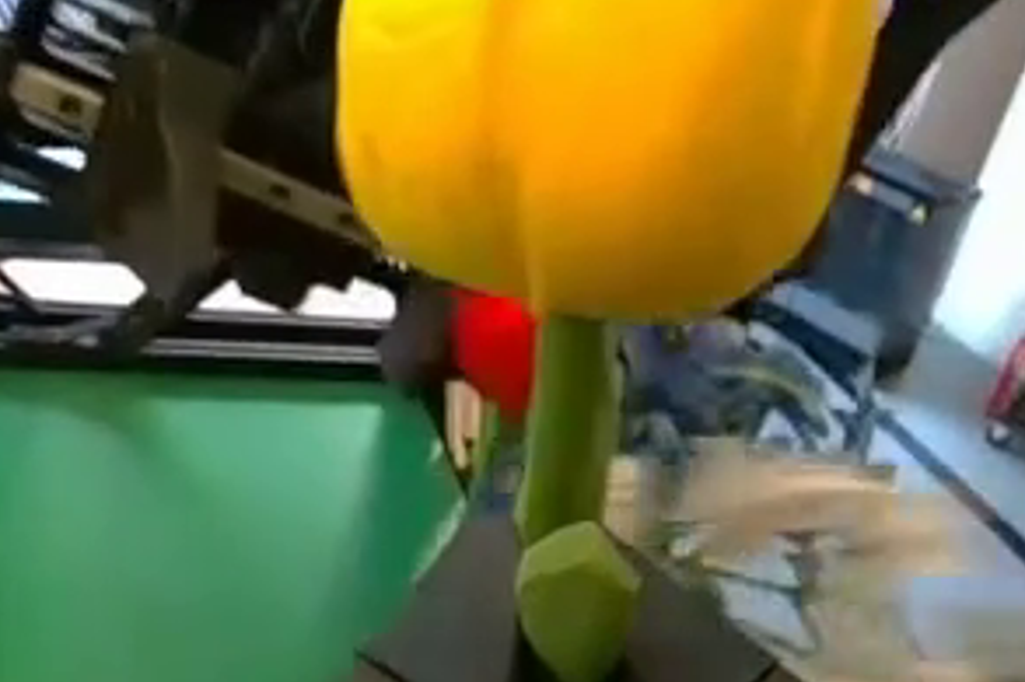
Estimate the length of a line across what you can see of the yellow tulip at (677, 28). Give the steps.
Real span ≈ 3.7 cm
Opposite edges: (341, 23), (876, 31)
Span in the image = √((876 - 341)² + (31 - 23)²) = 535 px
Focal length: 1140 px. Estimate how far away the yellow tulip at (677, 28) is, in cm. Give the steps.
Depth = focal length · real span / span in the image = 1140 · 3.7 / 535 = 7.9 cm
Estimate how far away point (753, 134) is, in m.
0.073
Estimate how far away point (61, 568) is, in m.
0.622
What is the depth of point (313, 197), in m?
0.320
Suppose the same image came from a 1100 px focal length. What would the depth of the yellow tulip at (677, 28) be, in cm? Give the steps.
Depth = focal length · real span / span in the image = 1100 · 3.7 / 535 = 7.6 cm
